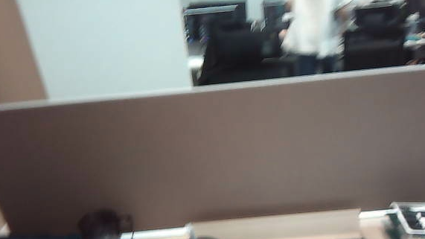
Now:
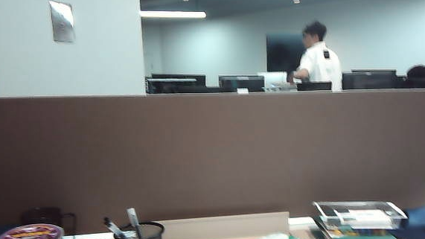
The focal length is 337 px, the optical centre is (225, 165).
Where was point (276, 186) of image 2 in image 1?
[345, 180]
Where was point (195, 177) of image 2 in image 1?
[253, 175]
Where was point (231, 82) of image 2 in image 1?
[276, 8]
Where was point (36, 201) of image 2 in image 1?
[91, 204]
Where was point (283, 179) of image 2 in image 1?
[354, 172]
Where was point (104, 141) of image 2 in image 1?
[153, 142]
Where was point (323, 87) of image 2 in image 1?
[387, 10]
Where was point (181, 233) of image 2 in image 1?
[240, 234]
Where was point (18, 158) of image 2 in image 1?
[67, 165]
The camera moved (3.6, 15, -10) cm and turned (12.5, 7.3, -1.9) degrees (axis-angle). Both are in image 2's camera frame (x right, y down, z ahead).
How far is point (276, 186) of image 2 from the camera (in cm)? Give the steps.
Same point in image 1: (345, 180)
Lens distortion: small
Corrected for the turn = (345, 180) rotated by (-12.5, -7.3, 1.9) degrees = (300, 257)
Disparity in y = 257 - 186 = 71 px
Pixels from centre = 257 - 165 = 92 px
Depth = (focal length * move down - pixels from centre * move ahead) / disparity = (337 * 15 - 92 * (-10)) / 71 = (5055 - (-920)) / 71 = 5975 / 71 = 84.2 cm
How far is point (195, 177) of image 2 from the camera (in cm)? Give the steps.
Same point in image 1: (253, 175)
Lens distortion: small
Corrected for the turn = (253, 175) rotated by (-12.5, -7.3, 1.9) degrees = (208, 250)
Disparity in y = 250 - 177 = 73 px
Pixels from centre = 250 - 165 = 85 px
Depth = (focal length * move down - pixels from centre * move ahead) / disparity = (337 * 15 - 85 * (-10)) / 73 = (5055 - (-850)) / 73 = 5905 / 73 = 80.9 cm
